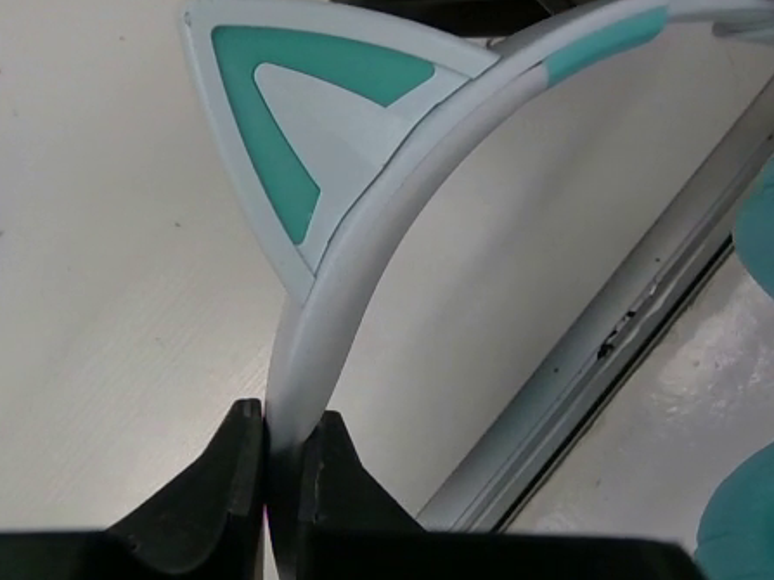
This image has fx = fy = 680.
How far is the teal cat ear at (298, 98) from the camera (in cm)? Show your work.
Physical size ≈ 4.2 cm
Endpoints: (185, 7), (383, 166)
Size in pixels = √((383 - 185)² + (166 - 7)²) = 254 px
Distance from the camera = focal length × physical size / size in pixels = 680 × 4.2 / 254 = 11.2 cm
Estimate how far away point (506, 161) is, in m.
0.403
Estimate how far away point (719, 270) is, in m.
0.388
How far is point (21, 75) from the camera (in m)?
0.424
